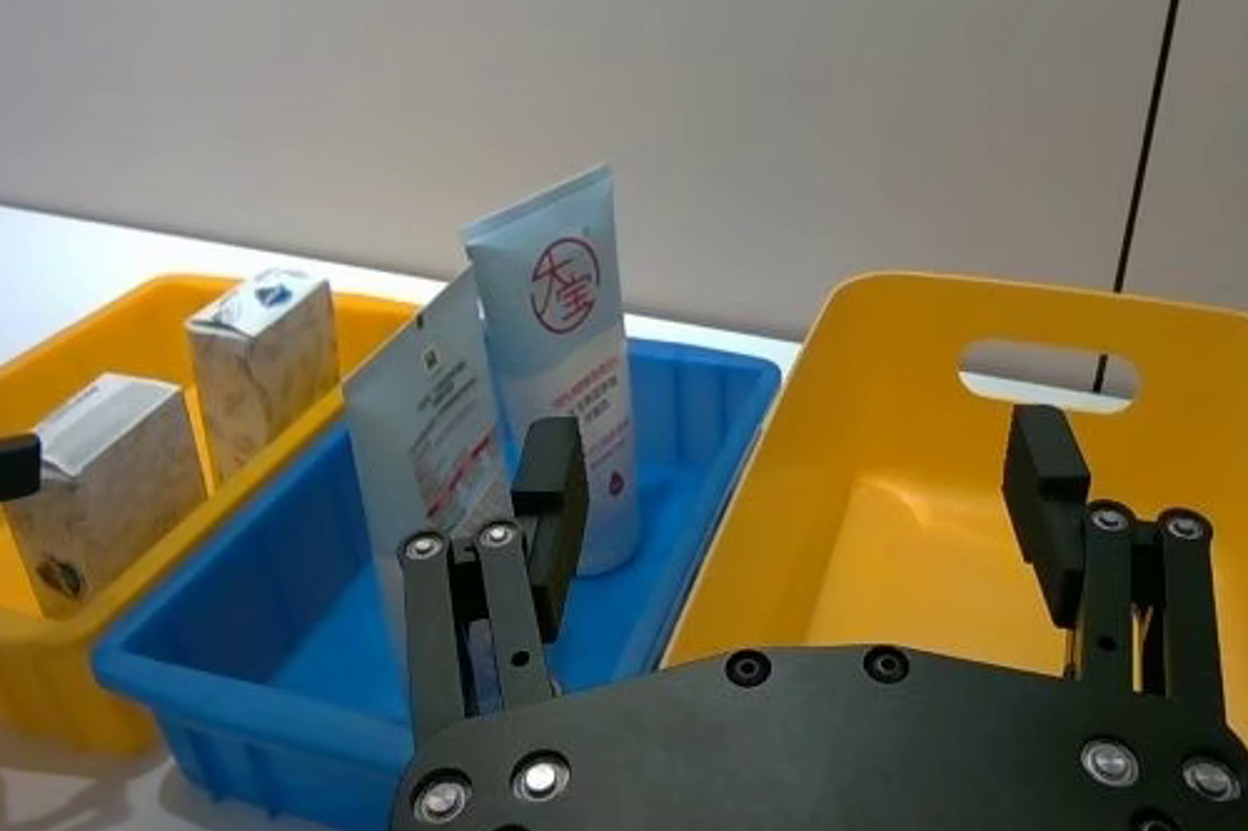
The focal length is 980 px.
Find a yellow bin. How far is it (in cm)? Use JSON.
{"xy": [867, 530], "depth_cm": 45.4}
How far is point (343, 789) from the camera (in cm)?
31.2
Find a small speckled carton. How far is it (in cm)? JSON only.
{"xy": [263, 343], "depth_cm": 42.8}
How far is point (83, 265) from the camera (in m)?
0.682
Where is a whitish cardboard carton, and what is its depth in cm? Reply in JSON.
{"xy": [123, 477], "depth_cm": 35.4}
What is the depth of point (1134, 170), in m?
0.490
